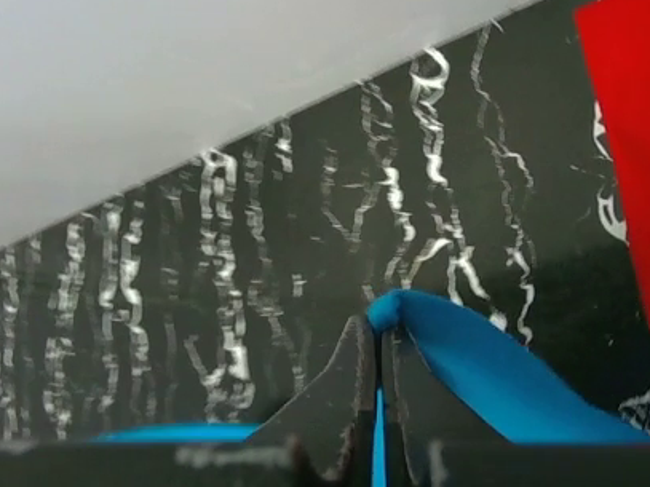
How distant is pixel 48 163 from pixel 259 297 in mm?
224

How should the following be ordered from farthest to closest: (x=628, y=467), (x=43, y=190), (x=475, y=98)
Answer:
(x=43, y=190)
(x=475, y=98)
(x=628, y=467)

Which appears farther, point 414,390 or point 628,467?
point 414,390

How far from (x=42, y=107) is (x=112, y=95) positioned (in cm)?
5.3

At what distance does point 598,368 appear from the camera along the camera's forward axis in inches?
11.96

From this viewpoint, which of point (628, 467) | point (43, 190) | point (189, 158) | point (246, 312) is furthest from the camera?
point (43, 190)

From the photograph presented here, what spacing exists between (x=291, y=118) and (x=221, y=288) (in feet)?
0.48

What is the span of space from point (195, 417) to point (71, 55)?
28.8 centimetres

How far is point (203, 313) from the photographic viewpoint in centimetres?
52.5

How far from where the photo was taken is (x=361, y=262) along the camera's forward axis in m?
0.42

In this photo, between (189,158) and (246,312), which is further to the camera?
(189,158)

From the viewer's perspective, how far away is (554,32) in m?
0.34

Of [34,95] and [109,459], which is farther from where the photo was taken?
[34,95]

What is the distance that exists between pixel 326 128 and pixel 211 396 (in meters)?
0.23

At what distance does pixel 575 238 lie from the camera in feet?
1.05

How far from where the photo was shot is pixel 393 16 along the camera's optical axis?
1.205 feet

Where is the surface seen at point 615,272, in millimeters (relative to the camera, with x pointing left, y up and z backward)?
(-147, -15, -304)

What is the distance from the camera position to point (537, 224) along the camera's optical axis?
1.102 ft

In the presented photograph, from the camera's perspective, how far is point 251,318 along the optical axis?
486mm

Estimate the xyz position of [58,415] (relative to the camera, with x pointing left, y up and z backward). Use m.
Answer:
(0.275, -0.179, -0.671)

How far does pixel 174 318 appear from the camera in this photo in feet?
1.81

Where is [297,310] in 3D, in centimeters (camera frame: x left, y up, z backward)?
(1.9, -4.8, -45.3)

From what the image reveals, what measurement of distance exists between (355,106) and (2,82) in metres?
0.23
